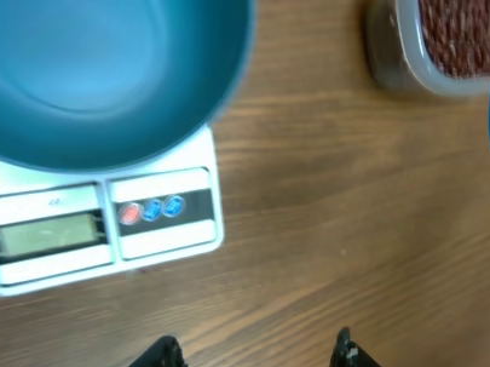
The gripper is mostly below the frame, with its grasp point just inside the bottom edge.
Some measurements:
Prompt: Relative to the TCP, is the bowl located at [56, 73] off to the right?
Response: nope

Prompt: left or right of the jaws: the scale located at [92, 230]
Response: left

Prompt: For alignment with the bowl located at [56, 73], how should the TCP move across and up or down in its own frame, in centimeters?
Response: 11.6 centimeters to the left; 4.9 centimeters up

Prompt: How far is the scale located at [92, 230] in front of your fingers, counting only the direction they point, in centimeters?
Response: 15.2 centimeters

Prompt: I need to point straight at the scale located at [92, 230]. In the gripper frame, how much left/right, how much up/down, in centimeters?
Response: 10.9 centimeters to the left; 4.5 centimeters down

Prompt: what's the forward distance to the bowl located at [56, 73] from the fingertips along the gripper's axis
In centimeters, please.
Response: 16.3 centimeters

